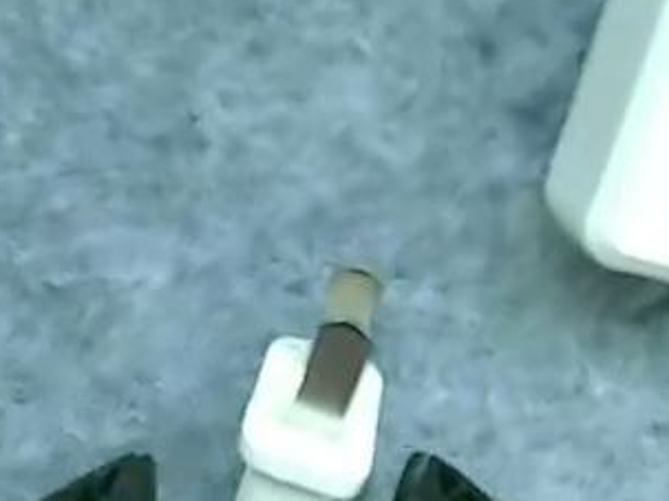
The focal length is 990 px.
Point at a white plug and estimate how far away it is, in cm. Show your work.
Position in the image: (305, 455)
Opposite edges: (238, 447), (372, 466)
Apparent size = sqrt((372 - 238)**2 + (466 - 447)**2) = 135 px
Actual size ~ 1.5 cm
Depth = focal length * actual size / apparent size = 990 * 1.5 / 135 = 11.0 cm
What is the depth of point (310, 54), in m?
0.115
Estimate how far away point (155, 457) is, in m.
0.133
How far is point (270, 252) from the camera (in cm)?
12.3
